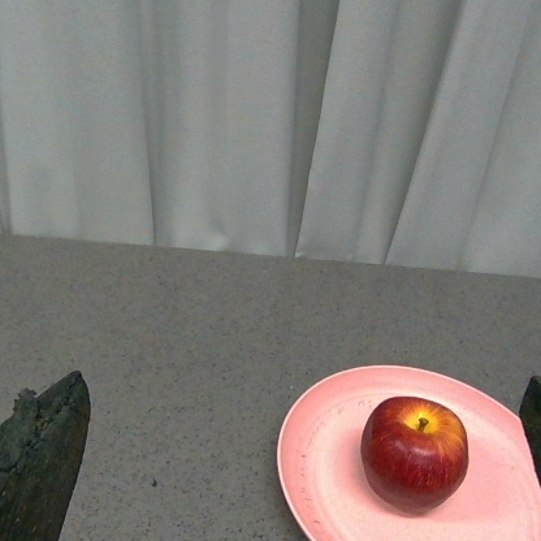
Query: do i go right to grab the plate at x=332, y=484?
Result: yes
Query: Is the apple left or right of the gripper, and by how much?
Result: 4.0 inches to the right
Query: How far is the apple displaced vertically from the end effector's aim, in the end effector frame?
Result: 8.0 inches down
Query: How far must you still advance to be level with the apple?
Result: around 7.0 inches
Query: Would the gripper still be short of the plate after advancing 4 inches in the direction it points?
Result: yes
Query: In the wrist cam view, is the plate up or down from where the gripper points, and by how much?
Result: 10.4 inches down
